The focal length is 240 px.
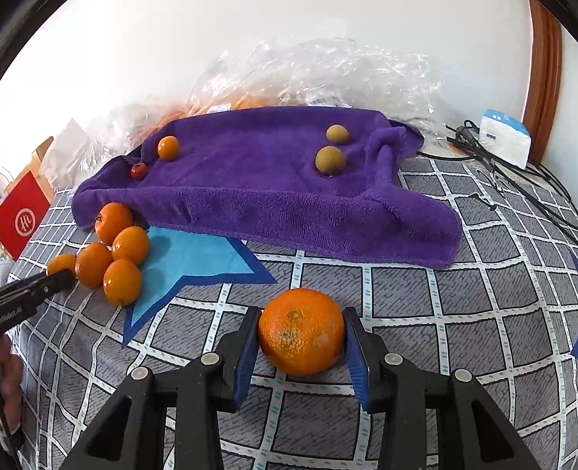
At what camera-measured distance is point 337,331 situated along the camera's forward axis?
94mm

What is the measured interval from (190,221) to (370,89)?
33.1 cm

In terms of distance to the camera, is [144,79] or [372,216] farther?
[144,79]

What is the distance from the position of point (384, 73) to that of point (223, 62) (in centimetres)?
27.2

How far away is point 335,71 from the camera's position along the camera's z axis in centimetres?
31.6

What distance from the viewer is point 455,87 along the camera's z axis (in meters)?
0.316

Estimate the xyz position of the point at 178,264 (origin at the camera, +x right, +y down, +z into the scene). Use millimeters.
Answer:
(-82, 21, 164)

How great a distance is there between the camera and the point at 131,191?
0.595 ft

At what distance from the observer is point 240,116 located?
311mm

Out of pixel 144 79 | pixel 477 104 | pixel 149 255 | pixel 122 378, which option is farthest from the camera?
pixel 144 79

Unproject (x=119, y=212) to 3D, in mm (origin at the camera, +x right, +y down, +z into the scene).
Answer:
(-155, -24, 179)

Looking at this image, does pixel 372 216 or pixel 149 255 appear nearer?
pixel 372 216

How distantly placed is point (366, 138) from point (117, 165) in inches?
12.56

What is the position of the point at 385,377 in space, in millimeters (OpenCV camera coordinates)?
(31, 46, 64)

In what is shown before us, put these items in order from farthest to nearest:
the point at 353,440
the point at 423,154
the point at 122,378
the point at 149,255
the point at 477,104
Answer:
the point at 477,104, the point at 423,154, the point at 149,255, the point at 122,378, the point at 353,440

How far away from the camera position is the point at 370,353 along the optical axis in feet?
0.243

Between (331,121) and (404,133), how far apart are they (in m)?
0.123

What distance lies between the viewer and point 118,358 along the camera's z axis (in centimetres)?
10.8

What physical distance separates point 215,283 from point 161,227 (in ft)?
0.294

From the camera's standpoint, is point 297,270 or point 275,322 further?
point 297,270

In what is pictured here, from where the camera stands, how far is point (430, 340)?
0.101m

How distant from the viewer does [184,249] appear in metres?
0.173

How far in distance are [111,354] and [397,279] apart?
19.0 cm
